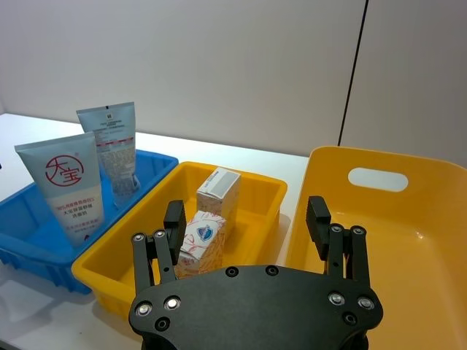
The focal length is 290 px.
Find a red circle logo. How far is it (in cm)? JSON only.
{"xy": [64, 170], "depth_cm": 30.8}
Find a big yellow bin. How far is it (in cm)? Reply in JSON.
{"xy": [408, 241], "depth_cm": 41.3}
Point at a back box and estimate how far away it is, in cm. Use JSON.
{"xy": [217, 191], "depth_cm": 32.8}
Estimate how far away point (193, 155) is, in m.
0.63
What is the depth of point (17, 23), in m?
0.65
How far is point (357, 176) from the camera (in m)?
0.56
